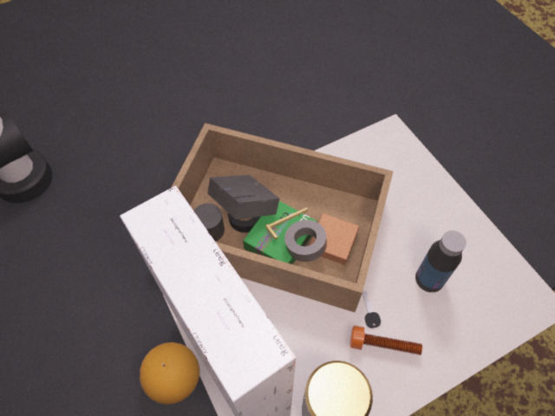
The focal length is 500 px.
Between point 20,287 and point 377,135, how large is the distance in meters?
0.615

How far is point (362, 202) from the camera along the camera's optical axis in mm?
793

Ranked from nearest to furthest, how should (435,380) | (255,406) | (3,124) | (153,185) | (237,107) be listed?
(255,406) < (435,380) < (3,124) < (153,185) < (237,107)

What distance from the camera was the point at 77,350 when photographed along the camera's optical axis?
2.230 ft

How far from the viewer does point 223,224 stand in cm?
75.1

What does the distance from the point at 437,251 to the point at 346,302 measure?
138 millimetres

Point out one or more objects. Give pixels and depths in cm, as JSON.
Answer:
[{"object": "hex key", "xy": [282, 221], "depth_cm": 73.8}]

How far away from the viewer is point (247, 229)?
2.482 feet

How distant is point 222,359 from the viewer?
15.10 inches

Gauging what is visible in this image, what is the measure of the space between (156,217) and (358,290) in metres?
0.301

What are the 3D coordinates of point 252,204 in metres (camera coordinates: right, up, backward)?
(-0.035, 0.004, -0.703)

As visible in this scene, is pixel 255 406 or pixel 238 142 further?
pixel 238 142

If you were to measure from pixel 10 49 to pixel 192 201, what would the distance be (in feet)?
1.744

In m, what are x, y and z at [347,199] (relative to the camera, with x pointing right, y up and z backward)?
(0.111, 0.013, -0.795)

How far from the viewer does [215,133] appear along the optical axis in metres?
0.781

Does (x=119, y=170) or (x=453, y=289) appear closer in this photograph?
(x=453, y=289)

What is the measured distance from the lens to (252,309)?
40.4 cm

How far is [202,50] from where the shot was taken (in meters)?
0.983
